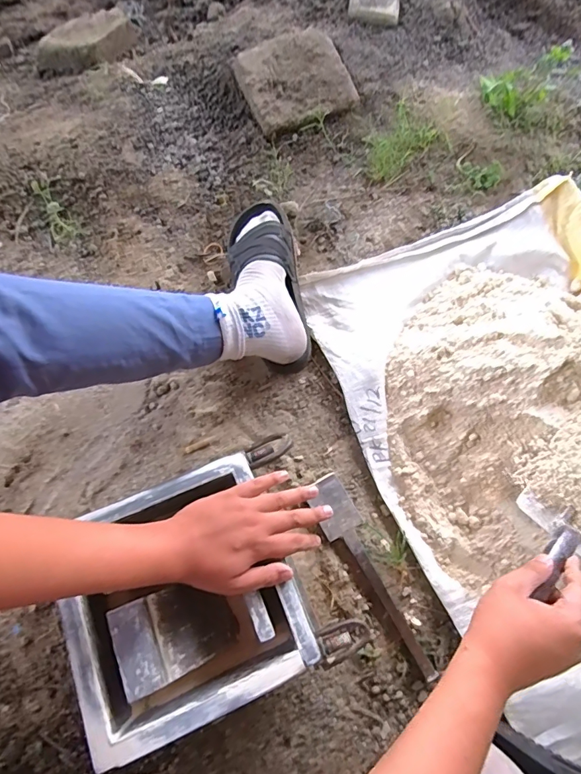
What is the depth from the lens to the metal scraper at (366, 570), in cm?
58.9
